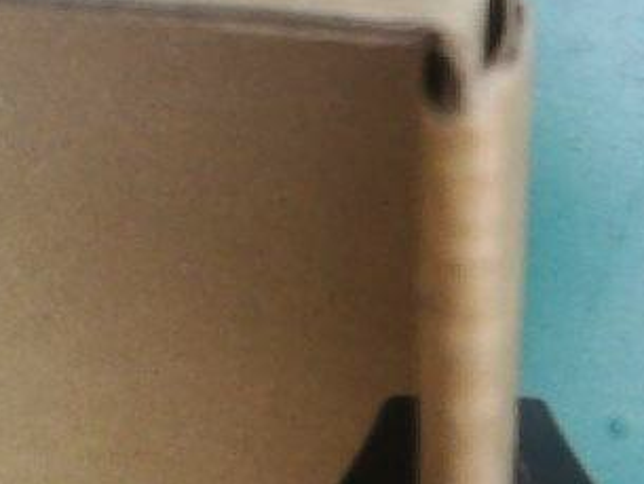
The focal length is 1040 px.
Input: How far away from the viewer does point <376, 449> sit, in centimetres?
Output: 10.5cm
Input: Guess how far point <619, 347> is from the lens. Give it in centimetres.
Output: 20.1cm
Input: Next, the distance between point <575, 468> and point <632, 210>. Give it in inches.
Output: 4.2in
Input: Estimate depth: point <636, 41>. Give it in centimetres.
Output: 18.6cm
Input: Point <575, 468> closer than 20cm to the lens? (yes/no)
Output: Yes
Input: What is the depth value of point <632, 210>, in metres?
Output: 0.194m
